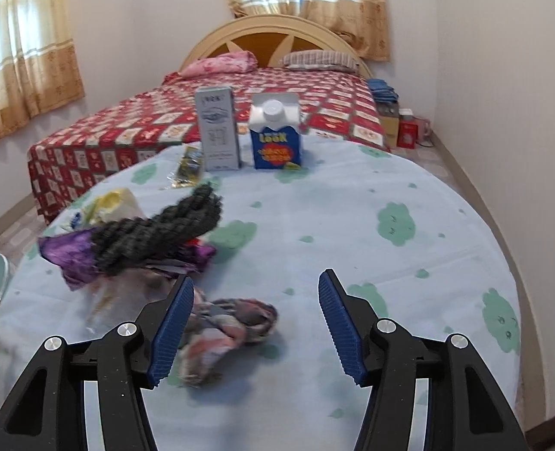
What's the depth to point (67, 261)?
6.1 inches

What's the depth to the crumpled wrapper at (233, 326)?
5.7 inches

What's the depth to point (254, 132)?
14.3 inches

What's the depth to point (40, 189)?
40.8 inches

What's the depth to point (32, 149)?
35.0 inches

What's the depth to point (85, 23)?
57.5 inches

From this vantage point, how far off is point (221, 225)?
11.4 inches

